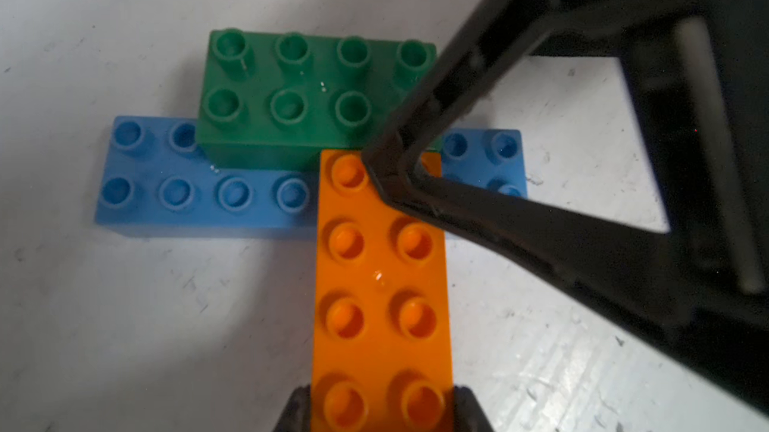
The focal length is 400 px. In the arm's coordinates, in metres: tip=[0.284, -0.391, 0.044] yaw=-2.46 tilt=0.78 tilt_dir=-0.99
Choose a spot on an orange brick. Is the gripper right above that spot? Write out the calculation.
Orange brick: pixel (381, 300)
Going straight down, the gripper lands at: (380, 404)
Offset right in the picture: about -0.001 m
Offset up in the picture: about 0.023 m
Picture right, in the arm's axes = (cos(yaw), sin(yaw)) = (cos(-2.46), sin(-2.46)) = (-0.777, -0.630)
Picture up, in the arm's axes = (-sin(yaw), cos(yaw)) = (0.630, -0.777)
Move = offset right * picture right + offset up * picture up = -0.001 * (-0.777, -0.630) + 0.023 * (0.630, -0.777) = (0.015, -0.017) m
New position = tip + move = (0.284, -0.391) + (0.015, -0.017) = (0.299, -0.408) m
Length of the move = sqrt(0.015^2 + (-0.017)^2) = 0.023 m
Lined up (within 0.02 m)? 0.023 >= 0.02, so no
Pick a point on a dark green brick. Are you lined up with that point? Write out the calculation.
Dark green brick: pixel (306, 95)
Going straight down, the gripper lands at: (380, 404)
Offset right in the picture: about -0.020 m
Offset up in the picture: about 0.071 m
Picture right, in the arm's axes = (cos(yaw), sin(yaw)) = (cos(-2.46), sin(-2.46)) = (-0.777, -0.630)
Picture up, in the arm's axes = (-sin(yaw), cos(yaw)) = (0.630, -0.777)
Move = offset right * picture right + offset up * picture up = -0.020 * (-0.777, -0.630) + 0.071 * (0.630, -0.777) = (0.060, -0.043) m
New position = tip + move = (0.284, -0.391) + (0.060, -0.043) = (0.344, -0.434) m
Length of the move = sqrt(0.060^2 + (-0.043)^2) = 0.074 m
Lined up (within 0.02 m)? 0.074 >= 0.02, so no
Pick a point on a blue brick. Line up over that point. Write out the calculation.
Blue brick: pixel (193, 193)
Going straight down, the gripper lands at: (380, 404)
Offset right in the picture: about -0.050 m
Offset up in the picture: about 0.050 m
Picture right, in the arm's axes = (cos(yaw), sin(yaw)) = (cos(-2.46), sin(-2.46)) = (-0.777, -0.630)
Picture up, in the arm's axes = (-sin(yaw), cos(yaw)) = (0.630, -0.777)
Move = offset right * picture right + offset up * picture up = -0.050 * (-0.777, -0.630) + 0.050 * (0.630, -0.777) = (0.070, -0.007) m
New position = tip + move = (0.284, -0.391) + (0.070, -0.007) = (0.354, -0.398) m
Length of the move = sqrt(0.070^2 + (-0.007)^2) = 0.070 m
Lined up before the move (within 0.02 m)? 0.070 >= 0.02, so no
